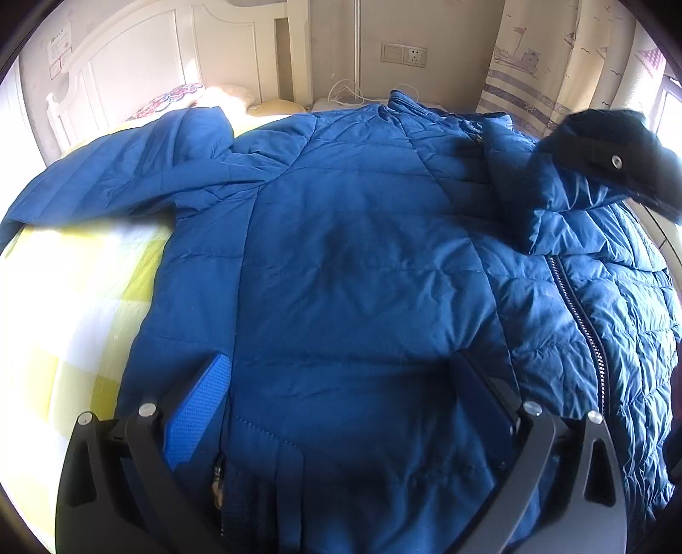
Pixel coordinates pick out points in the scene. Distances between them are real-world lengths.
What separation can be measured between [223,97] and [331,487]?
3.249 ft

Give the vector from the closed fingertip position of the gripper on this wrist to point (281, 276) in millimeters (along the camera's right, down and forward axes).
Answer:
(-30, -37, 0)

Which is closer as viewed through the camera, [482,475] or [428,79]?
[482,475]

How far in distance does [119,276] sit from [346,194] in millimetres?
185

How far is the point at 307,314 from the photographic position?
11.8 centimetres

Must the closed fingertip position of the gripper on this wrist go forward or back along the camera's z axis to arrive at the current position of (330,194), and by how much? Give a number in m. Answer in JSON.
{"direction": "forward", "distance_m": 0.040}

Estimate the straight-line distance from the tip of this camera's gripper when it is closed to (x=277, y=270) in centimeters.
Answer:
5.1

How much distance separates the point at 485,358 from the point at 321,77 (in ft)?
3.482

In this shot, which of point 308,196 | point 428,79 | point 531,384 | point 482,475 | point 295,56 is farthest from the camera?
point 428,79

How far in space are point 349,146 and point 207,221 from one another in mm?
138

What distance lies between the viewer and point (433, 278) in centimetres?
12.9

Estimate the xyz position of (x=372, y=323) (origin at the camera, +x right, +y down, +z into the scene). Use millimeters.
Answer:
(14, 19, 115)

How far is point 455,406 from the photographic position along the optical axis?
92mm

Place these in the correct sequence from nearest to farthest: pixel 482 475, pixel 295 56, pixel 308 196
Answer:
pixel 482 475 → pixel 308 196 → pixel 295 56

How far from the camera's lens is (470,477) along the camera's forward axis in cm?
7.2

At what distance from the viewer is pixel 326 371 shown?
3.99 inches

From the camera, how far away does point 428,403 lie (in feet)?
0.306

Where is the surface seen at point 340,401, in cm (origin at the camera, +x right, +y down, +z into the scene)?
(0.0, 4.6, 9.4)

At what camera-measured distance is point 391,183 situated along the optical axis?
0.180 meters

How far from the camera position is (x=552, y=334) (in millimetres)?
105

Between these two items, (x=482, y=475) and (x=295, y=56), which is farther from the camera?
(x=295, y=56)

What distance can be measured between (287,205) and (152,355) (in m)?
0.119

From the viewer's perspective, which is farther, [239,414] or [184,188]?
[184,188]

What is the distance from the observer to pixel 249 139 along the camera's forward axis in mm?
231

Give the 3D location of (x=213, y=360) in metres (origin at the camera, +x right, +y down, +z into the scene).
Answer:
(-0.050, 0.031, 0.092)

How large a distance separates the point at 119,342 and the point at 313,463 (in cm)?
14.0

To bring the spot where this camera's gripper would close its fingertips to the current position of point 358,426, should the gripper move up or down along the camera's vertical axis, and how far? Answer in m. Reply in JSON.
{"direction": "down", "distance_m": 0.020}
